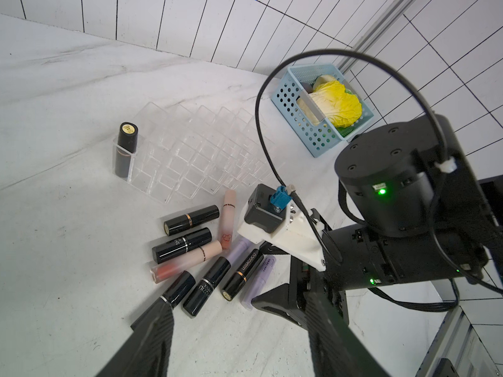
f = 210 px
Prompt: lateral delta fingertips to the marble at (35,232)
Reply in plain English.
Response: The lateral shift required before the jaws line up with the marble at (35,232) is 197mm to the left.

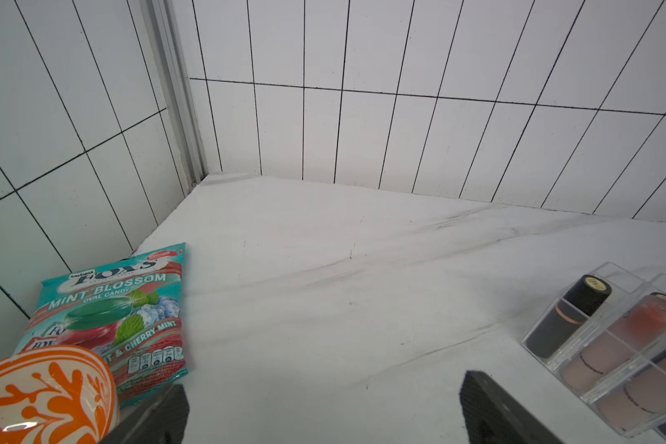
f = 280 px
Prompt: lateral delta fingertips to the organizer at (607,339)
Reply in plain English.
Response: The lateral shift required before the jaws line up with the organizer at (607,339) is 209mm to the right.

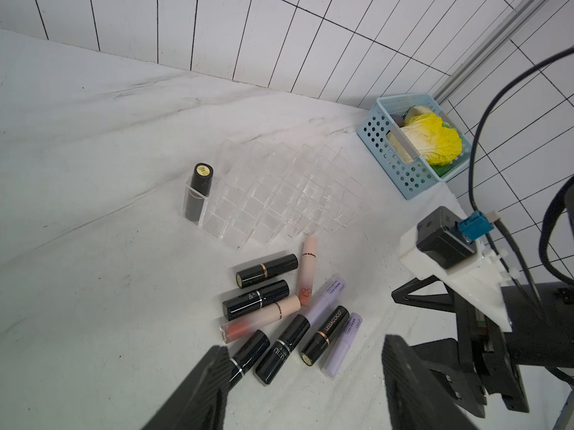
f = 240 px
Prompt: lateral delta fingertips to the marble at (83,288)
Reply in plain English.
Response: The lateral shift required before the jaws line up with the marble at (83,288) is 191mm to the left.

